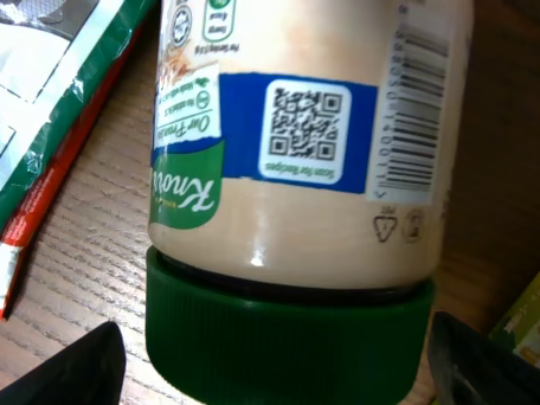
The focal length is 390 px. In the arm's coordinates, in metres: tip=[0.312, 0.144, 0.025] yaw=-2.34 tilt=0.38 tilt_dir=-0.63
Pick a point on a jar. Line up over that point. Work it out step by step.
Jar: pixel (309, 96)
Going straight down, the gripper lands at: (266, 352)
Error right in the image ≈ 0.009 m
Error up in the image ≈ 0.054 m
Image right, in the arm's axes = (cos(yaw), sin(yaw)) = (cos(-2.34), sin(-2.34)) = (-0.696, -0.718)
Image up, in the arm's axes = (-sin(yaw), cos(yaw)) = (0.718, -0.696)
Move = error right × image right + error up × image up = 0.009 × (-0.696, -0.718) + 0.054 × (0.718, -0.696) = (0.033, -0.044) m
Target = tip + move = (0.312, 0.144) + (0.033, -0.044) = (0.345, 0.100) m
Length of the move = √(0.033² + (-0.044)²) = 0.055 m
Lined up before moving (within 0.02 m)? 0.055 ≥ 0.02, so no
